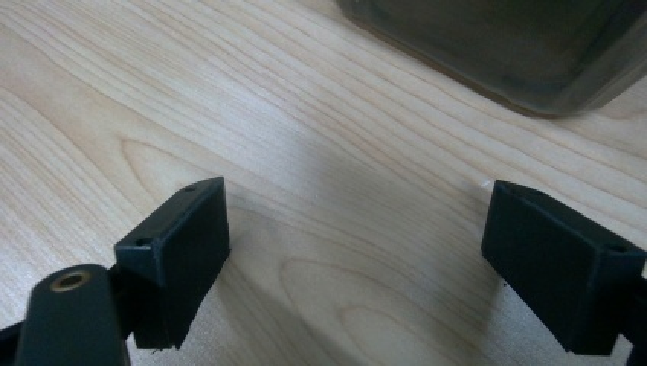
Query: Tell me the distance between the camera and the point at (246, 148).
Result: 11.8 cm or so.
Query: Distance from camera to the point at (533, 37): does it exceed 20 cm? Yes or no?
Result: No.
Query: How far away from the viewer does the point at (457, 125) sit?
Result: I'd say 12.3 cm.
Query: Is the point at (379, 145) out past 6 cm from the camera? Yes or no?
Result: Yes.
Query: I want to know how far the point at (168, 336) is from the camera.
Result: The point at (168, 336) sits about 6.2 cm away.
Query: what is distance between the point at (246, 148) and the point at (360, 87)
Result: About 5.1 cm, straight-line.
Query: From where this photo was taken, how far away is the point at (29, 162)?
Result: About 11.6 cm.
